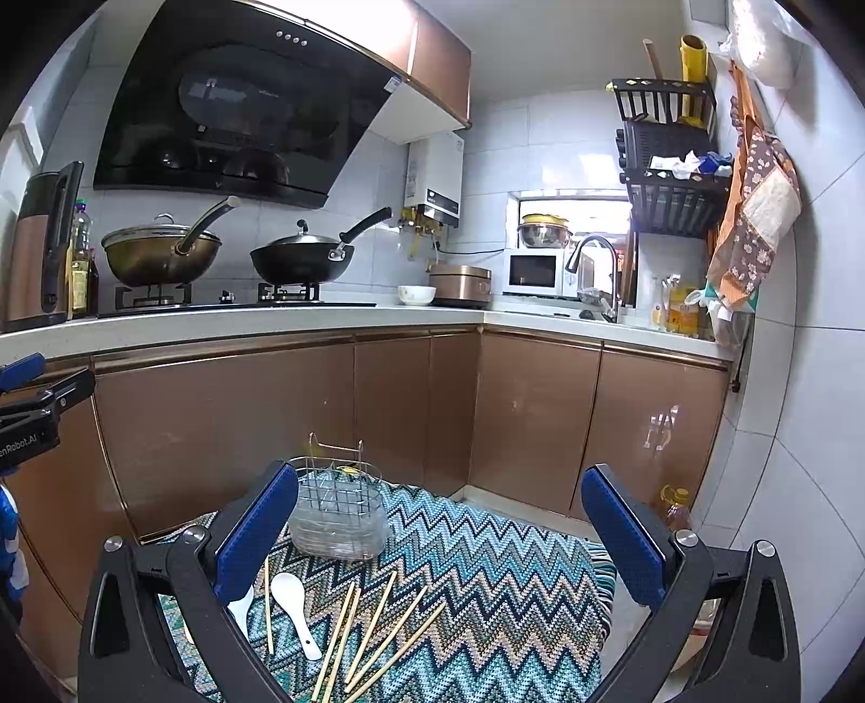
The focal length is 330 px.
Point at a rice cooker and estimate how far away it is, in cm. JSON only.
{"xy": [461, 284], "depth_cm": 157.0}
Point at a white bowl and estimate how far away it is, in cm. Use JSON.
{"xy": [417, 295], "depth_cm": 149.0}
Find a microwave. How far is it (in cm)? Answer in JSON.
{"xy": [538, 272], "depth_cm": 159.6}
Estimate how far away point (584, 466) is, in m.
1.06
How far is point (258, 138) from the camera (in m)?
0.71
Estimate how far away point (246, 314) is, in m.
0.51
